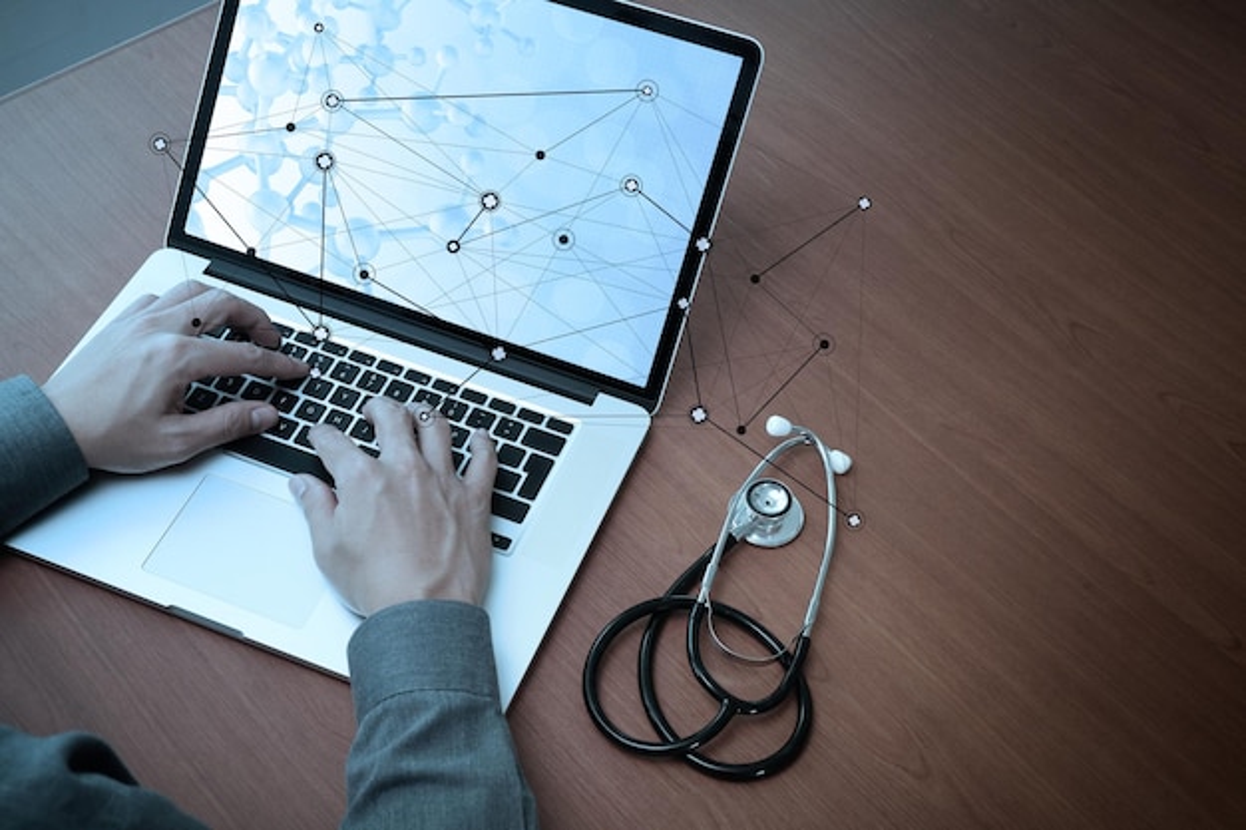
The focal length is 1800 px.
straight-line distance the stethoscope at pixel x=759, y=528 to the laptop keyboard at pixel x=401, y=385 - 25 cm
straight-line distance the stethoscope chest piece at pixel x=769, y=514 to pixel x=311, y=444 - 29 cm
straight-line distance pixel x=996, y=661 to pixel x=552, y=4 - 50 cm
